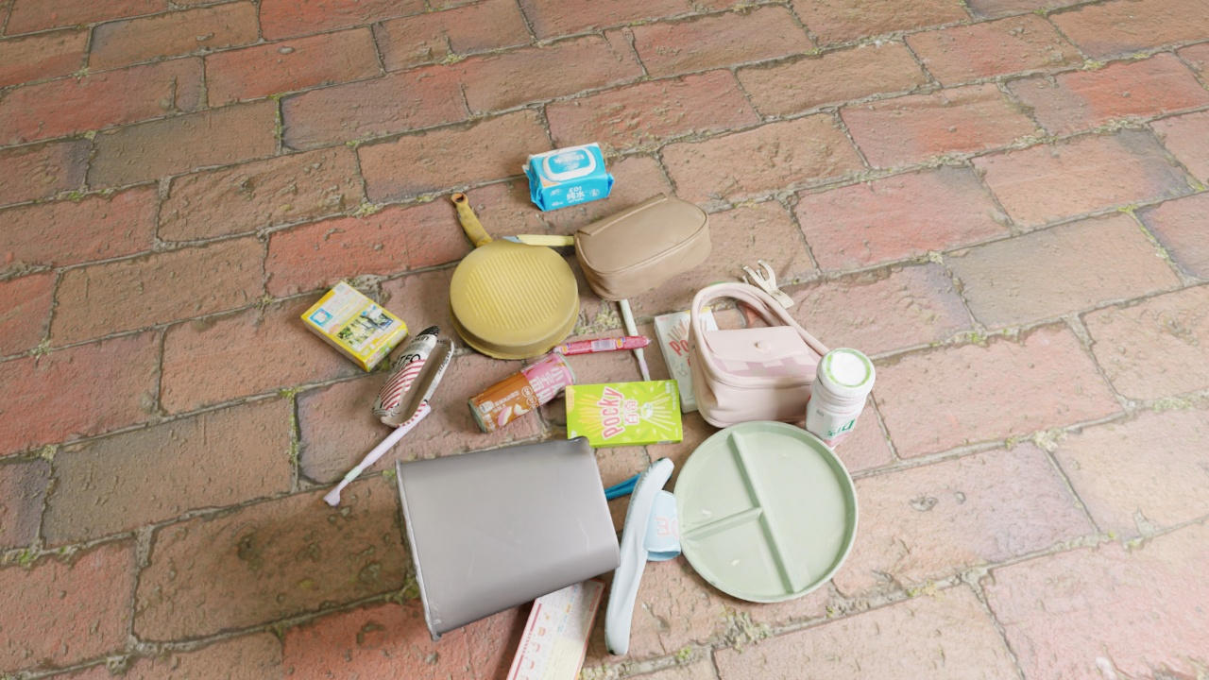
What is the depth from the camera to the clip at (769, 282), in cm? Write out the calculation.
Edge pixels: (742, 266), (794, 303)
Actual span across the view ≈ 9.5 cm
Apparent span = √((794 - 742)² + (303 - 266)²) = 64 px
Focal length ≈ 870 px
Depth = focal length · actual span / apparent span = 870 · 9.5 / 64 = 129.1 cm
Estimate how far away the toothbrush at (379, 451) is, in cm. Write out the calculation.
Edge pixels: (327, 504), (428, 404)
Actual span across the view ≈ 19.4 cm
Apparent span = √((428 - 327)² + (504 - 404)²) = 142 px
Depth = focal length · actual span / apparent span = 870 · 19.4 / 142 = 118.9 cm
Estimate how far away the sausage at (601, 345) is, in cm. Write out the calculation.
Edge pixels: (552, 349), (649, 340)
Actual span across the view ≈ 14.1 cm
Apparent span = √((649 - 552)² + (349 - 340)²) = 97 px
Depth = focal length · actual span / apparent span = 870 · 14.1 / 97 = 126.5 cm
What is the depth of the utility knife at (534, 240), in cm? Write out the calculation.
Edge pixels: (503, 238), (574, 241)
Actual span across the view ≈ 10.8 cm
Apparent span = √((574 - 503)² + (241 - 238)²) = 71 px
Depth = focal length · actual span / apparent span = 870 · 10.8 / 71 = 132.3 cm
